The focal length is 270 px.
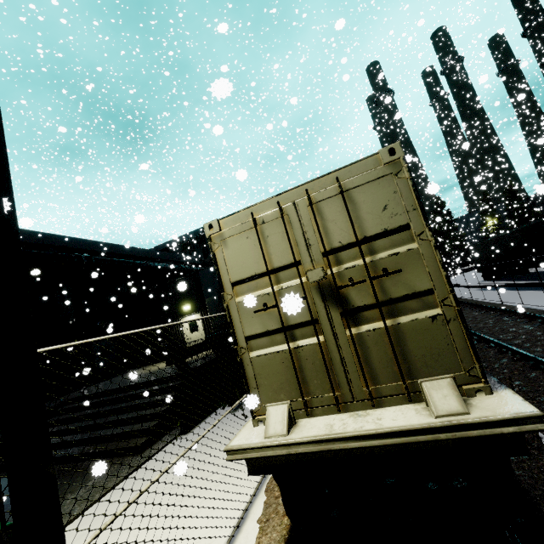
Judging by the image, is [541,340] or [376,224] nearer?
[376,224]

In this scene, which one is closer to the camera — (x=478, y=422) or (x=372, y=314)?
(x=478, y=422)

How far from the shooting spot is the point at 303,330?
128 inches

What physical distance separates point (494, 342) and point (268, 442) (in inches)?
326

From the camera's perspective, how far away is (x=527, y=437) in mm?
4133

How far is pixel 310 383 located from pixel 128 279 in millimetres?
21662

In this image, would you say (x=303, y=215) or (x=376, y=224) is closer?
(x=376, y=224)

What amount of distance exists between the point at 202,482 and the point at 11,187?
19.4ft

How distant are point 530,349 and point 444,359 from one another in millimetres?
6707

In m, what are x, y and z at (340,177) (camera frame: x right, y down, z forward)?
(0.79, -1.09, 3.14)

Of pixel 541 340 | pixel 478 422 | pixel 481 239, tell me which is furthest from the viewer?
pixel 481 239

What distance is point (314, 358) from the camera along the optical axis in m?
3.16

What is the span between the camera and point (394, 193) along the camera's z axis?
294 cm

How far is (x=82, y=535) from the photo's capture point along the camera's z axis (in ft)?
15.8

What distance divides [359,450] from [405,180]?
2.78m

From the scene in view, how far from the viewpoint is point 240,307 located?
3.51 meters

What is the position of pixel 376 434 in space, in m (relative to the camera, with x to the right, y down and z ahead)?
(0.95, 1.48, 2.47)

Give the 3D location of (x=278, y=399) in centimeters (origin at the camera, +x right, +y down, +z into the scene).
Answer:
(8, 153, 329)

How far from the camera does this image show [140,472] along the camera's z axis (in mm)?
6645

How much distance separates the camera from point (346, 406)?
3.01 metres

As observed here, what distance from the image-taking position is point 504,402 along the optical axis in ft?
7.74

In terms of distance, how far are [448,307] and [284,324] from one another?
1.74 meters

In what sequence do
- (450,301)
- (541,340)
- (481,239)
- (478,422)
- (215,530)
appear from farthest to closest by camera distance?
(481,239) > (541,340) > (215,530) > (450,301) > (478,422)
